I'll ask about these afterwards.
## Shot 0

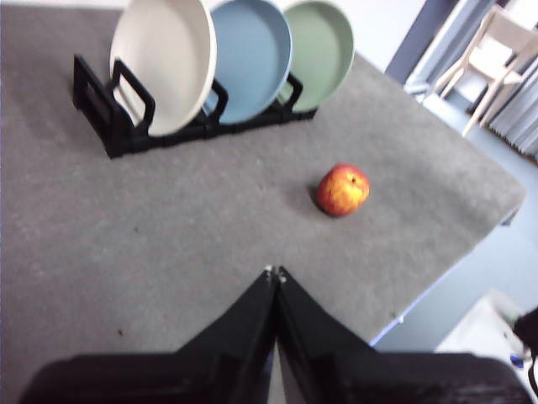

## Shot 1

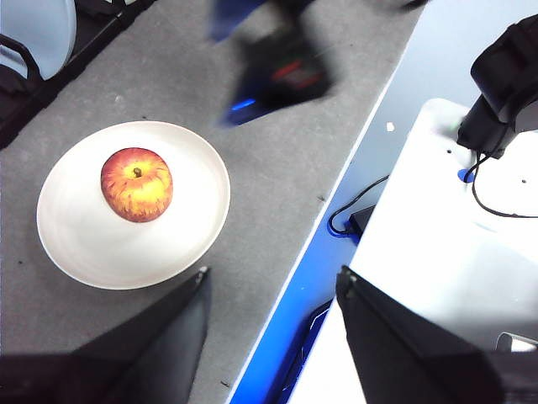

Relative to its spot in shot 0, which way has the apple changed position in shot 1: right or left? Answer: Left.
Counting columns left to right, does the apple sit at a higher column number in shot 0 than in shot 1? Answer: Yes.
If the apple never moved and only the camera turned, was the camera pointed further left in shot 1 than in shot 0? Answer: No.
